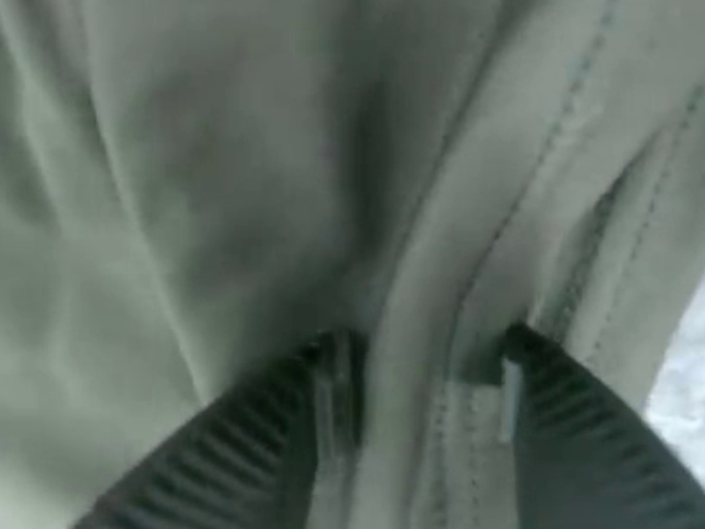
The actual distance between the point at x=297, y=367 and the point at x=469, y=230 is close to 0.03 meters.
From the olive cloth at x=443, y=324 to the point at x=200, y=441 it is 0.04 meters.
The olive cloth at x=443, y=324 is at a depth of 0.12 meters.
